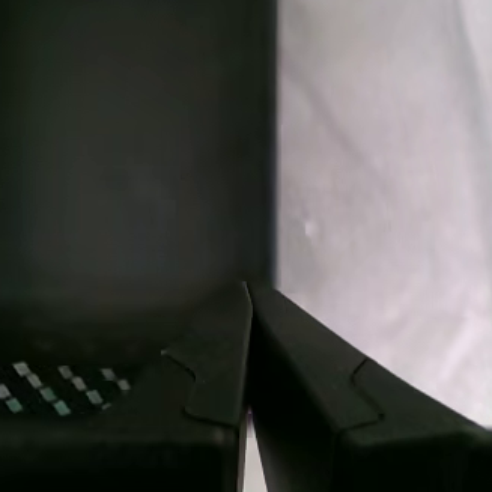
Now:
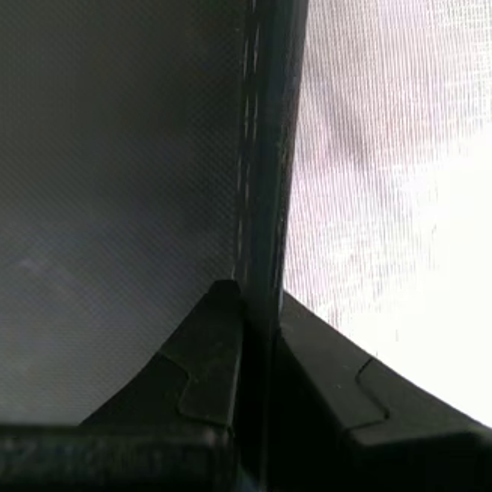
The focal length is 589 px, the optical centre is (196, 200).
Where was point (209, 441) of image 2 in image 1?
on the gripper
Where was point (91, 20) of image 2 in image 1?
[162, 53]
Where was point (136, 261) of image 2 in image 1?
[196, 196]
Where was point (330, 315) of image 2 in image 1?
[318, 222]
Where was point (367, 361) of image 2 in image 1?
on the gripper
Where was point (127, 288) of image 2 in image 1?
[191, 213]
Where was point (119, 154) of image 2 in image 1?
[182, 130]
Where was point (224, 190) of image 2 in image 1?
[246, 147]
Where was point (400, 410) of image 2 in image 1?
on the gripper
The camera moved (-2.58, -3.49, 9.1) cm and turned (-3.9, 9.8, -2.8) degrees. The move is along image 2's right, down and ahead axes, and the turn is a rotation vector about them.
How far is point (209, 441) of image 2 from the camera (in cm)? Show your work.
Same point in image 1: it moves with the camera, so can't triangulate
Depth ≈ 3.5 cm
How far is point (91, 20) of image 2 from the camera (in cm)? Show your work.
Same point in image 1: (162, 53)
Lens distortion: small
Without the rotation = (162, 53) rotated by (3.9, -9.8, 2.8) degrees = (66, 1)
Parallax in x = 66 - 91 = -25 px
Pixels from centre = 66 - 196 = -130 px
Depth = (focal length × move right - pixels from centre × move ahead) / parallax = (589 × (-2.58) - (-130) × 9.1) / (-25) = (-1519.62 - (-1183)) / (-25) = -336.62 / (-25) = 13.5 cm
